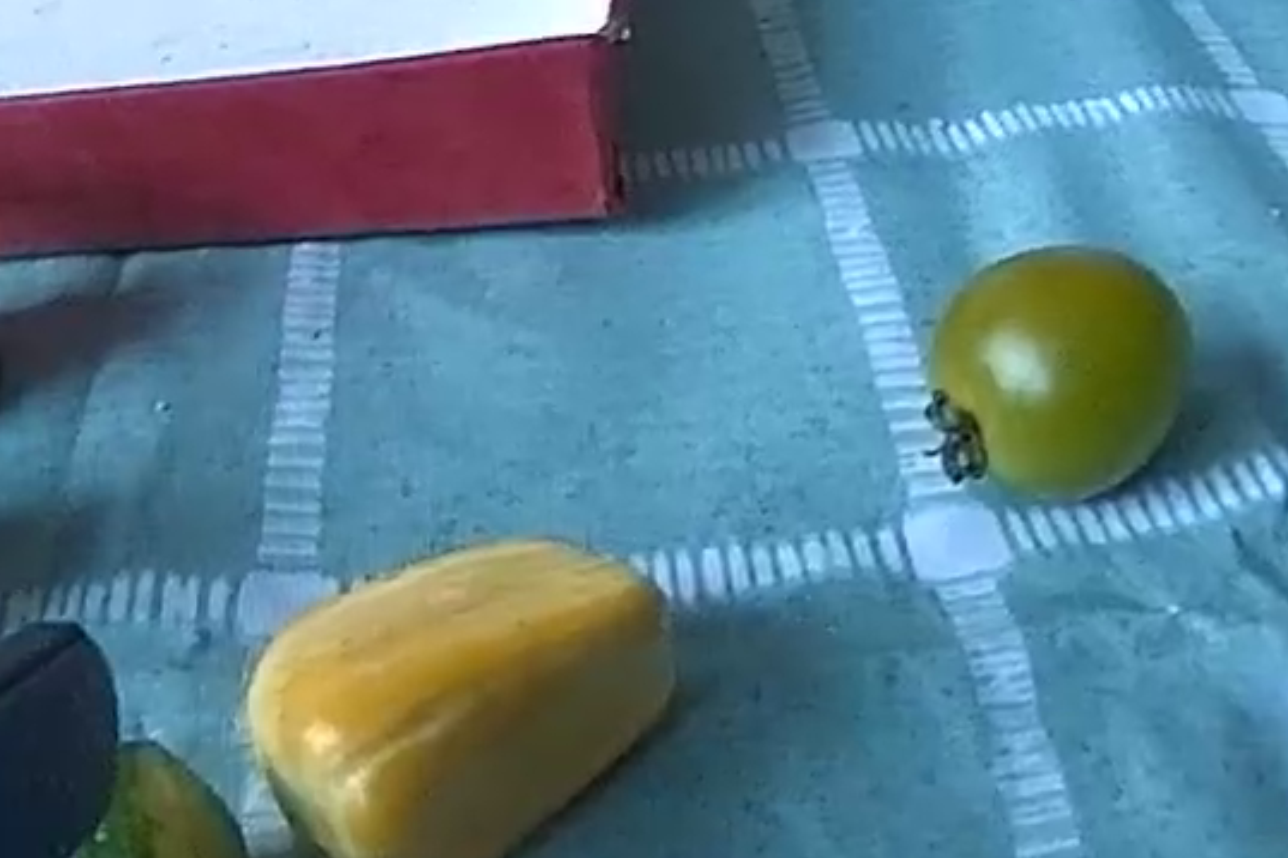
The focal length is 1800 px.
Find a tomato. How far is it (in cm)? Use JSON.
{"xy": [1058, 351], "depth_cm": 23.1}
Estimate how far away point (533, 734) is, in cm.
18.6
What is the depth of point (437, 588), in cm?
19.6
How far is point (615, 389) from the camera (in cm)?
26.8
